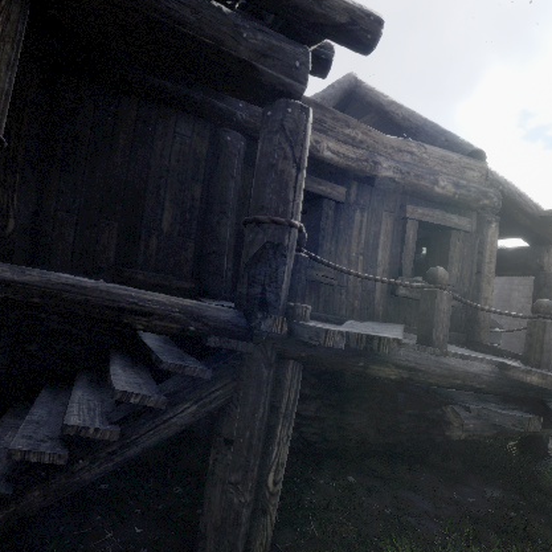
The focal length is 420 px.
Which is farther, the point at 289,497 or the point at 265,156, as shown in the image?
the point at 289,497

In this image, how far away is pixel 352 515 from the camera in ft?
15.1

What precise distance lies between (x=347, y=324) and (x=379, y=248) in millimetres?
3260

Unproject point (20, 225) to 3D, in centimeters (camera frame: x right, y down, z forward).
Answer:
(-280, -54, 447)

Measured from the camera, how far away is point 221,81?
354cm

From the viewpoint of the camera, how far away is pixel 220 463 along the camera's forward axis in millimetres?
3140

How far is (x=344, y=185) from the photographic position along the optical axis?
260 inches

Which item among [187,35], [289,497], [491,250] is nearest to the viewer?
[187,35]

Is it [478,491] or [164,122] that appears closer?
[164,122]

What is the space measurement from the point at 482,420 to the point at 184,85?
502 cm

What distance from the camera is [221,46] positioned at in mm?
3361

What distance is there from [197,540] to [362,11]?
14.7 feet

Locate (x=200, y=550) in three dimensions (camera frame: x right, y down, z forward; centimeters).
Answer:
(-60, 219, 309)

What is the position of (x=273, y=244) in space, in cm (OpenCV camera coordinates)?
(-3, -23, 343)

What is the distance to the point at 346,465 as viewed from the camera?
5.74 meters

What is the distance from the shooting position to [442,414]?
4271 millimetres

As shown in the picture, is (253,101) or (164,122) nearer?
(253,101)

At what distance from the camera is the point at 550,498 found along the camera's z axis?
6324 millimetres

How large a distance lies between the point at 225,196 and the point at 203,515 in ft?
12.5

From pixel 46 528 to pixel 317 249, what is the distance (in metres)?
4.72

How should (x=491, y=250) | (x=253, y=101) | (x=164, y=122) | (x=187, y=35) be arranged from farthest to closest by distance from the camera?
(x=491, y=250), (x=164, y=122), (x=253, y=101), (x=187, y=35)

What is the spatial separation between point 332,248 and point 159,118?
2.96 m

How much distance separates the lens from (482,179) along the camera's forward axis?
25.3ft
